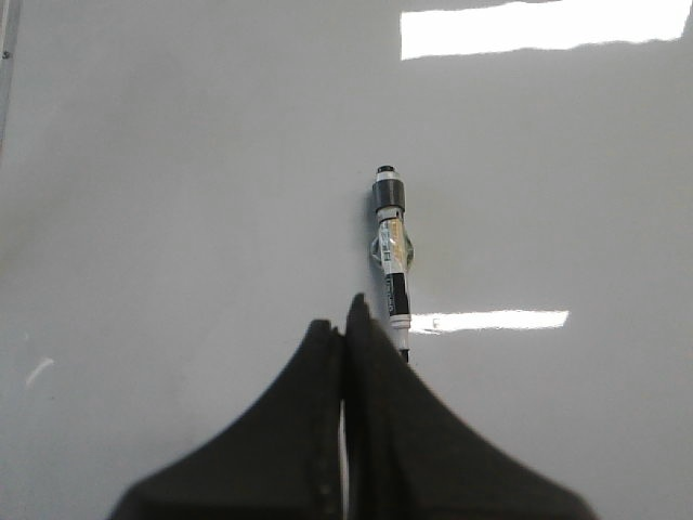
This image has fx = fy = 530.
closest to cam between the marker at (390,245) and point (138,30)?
marker at (390,245)
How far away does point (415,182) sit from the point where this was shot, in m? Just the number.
0.401
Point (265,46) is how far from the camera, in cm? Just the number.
43.1
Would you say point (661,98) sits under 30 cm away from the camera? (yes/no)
No
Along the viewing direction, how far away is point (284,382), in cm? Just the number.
9.2
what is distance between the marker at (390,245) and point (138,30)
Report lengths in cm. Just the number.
27.5
